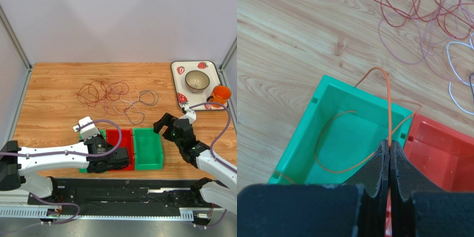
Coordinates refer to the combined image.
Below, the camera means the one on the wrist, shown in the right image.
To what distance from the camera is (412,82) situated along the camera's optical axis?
363 mm

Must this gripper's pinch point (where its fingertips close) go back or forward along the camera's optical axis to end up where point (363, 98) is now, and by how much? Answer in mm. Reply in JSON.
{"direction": "forward", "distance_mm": 116}

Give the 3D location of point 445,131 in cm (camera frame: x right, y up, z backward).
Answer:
(11.4, -1.7, -25.8)

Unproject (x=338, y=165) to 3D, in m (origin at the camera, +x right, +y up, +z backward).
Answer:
(-0.024, -0.067, -0.315)

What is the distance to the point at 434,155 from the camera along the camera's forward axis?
1.070 feet

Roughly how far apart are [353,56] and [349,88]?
12.6 cm

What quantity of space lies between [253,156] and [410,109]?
0.240 m

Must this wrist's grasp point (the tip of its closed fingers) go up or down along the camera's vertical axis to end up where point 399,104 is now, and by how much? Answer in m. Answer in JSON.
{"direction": "up", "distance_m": 0.045}

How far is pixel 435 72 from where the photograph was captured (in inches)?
14.63

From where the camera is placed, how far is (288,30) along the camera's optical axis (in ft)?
1.219

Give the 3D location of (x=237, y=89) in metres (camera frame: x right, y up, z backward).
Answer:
(-0.167, 0.041, -0.337)

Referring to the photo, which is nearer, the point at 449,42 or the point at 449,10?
the point at 449,42

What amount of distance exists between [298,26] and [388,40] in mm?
154

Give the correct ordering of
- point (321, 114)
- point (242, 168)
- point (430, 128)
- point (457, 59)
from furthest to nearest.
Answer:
point (457, 59) > point (242, 168) > point (321, 114) > point (430, 128)

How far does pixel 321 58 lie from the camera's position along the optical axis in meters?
0.362

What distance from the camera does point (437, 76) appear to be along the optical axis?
1.216 ft

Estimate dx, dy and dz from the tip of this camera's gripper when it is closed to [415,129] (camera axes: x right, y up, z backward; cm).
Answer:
(5.0, 0.6, -10.8)

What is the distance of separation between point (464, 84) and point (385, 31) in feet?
0.575

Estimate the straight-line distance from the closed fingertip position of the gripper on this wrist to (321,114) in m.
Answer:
0.155

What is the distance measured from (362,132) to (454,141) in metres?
0.136

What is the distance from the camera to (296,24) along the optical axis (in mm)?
376

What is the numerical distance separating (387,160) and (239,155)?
26.8 centimetres

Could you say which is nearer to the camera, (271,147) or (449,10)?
(271,147)

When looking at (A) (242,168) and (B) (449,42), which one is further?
(B) (449,42)

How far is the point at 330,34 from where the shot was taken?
0.376 m

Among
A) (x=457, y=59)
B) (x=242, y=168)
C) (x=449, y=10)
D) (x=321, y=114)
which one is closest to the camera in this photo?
(x=321, y=114)

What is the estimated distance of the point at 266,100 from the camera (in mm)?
336
